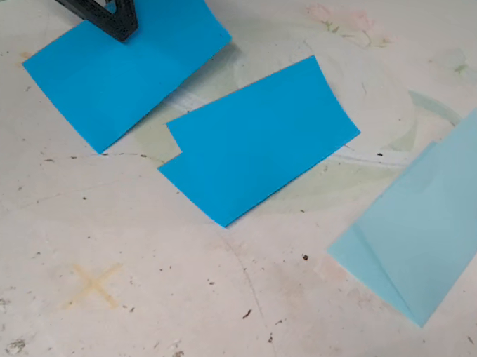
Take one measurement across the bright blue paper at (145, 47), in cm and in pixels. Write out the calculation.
Real size: about 11.0 cm
Edges: (59, 110), (205, 4)
Size in the image = sqrt((205 - 59)^2 + (110 - 4)^2) = 180 px
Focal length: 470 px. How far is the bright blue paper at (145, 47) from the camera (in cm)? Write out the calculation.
Depth = focal length * real size / size in the image = 470 * 11.0 / 180 = 28.7 cm
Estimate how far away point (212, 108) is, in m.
0.268
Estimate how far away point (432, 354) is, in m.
0.227
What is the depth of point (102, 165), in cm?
27.9
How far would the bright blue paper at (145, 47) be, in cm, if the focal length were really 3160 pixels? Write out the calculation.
Depth = focal length * real size / size in the image = 3160 * 11.0 / 180 = 193.1 cm
